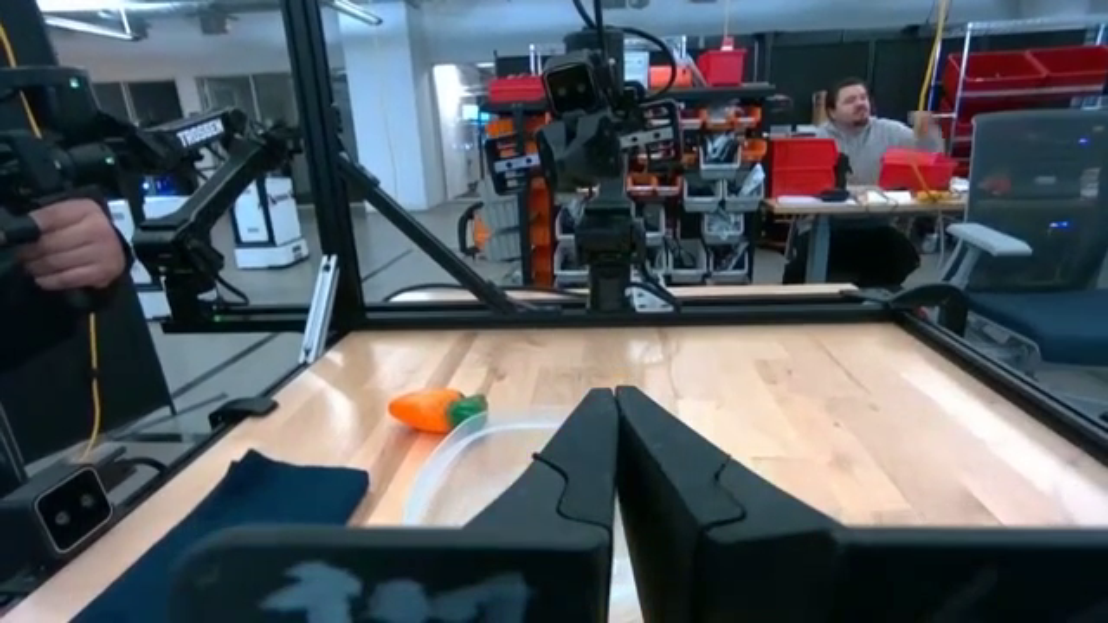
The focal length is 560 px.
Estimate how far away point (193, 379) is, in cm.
271.9
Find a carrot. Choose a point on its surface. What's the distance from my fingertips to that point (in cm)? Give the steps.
Where the fingertips would meet: pixel (609, 409), depth ≈ 10.9 cm
Carrot: pixel (433, 409), depth ≈ 50.9 cm
Forward = object depth - fingertip depth = 50.9 - 10.9 = 40.0 cm
Right of the fingertips ≈ -12.1 cm
Down from the fingertips ≈ 6.8 cm
Distance = sqrt(forward^2 + right^2 + down^2) = sqrt(40.0^2 + (-12.1)^2 + 6.8^2) = 42.3 cm
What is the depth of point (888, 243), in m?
2.67
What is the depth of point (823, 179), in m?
2.68
